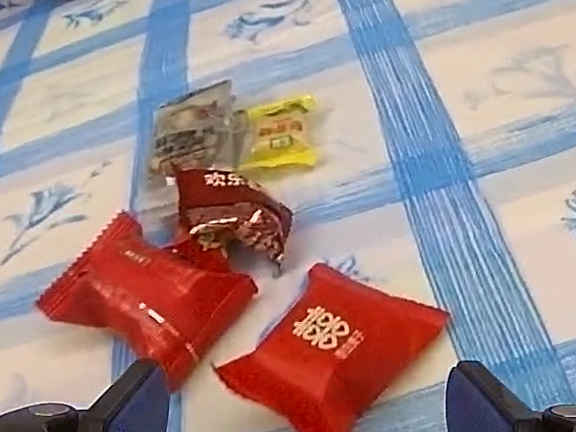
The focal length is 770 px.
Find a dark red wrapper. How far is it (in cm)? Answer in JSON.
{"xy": [220, 203], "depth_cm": 27.6}
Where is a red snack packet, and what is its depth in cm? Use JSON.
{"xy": [339, 345], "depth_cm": 21.4}
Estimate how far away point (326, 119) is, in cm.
34.4
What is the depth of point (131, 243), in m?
0.271
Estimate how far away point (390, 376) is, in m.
0.223
